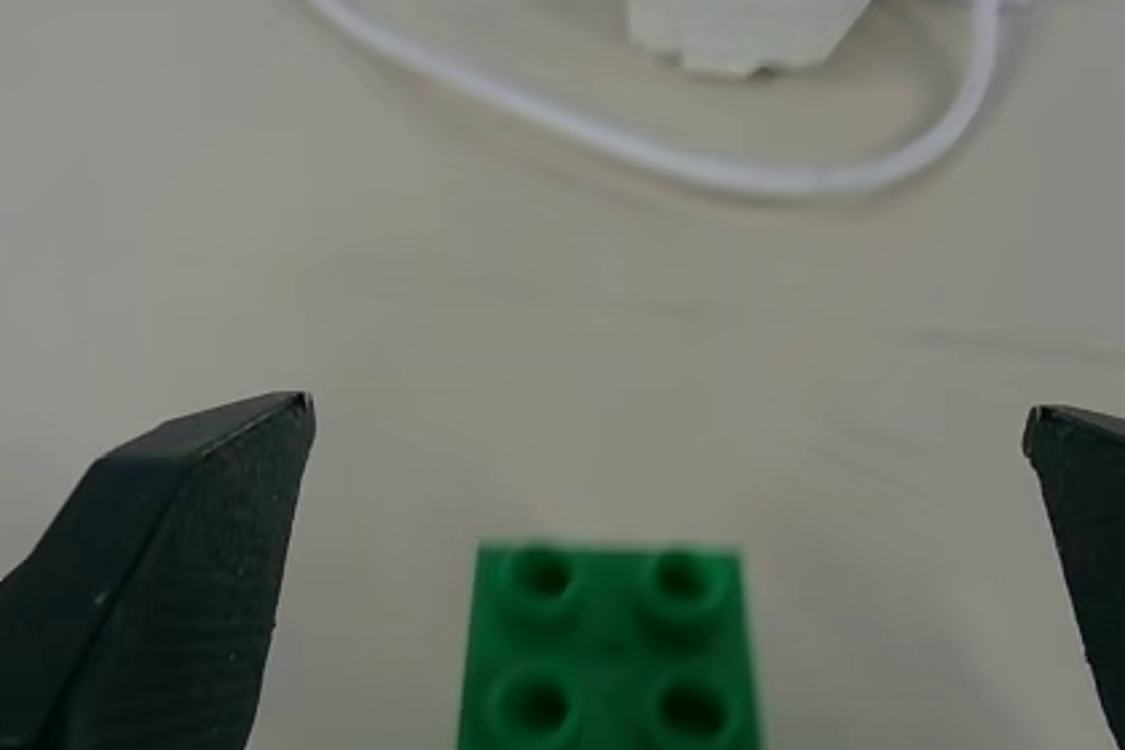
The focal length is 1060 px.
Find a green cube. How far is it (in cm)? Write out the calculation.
Location: (614, 737)
Edge pixels: (457, 740), (762, 746)
Size in the image = sqrt((762 - 457)^2 + (746 - 740)^2) = 305 px
Actual size ≈ 3.2 cm
Depth = focal length * actual size / size in the image = 1060 * 3.2 / 305 = 11.1 cm
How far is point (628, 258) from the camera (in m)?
0.237
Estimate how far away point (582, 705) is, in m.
0.112
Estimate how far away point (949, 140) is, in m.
0.271
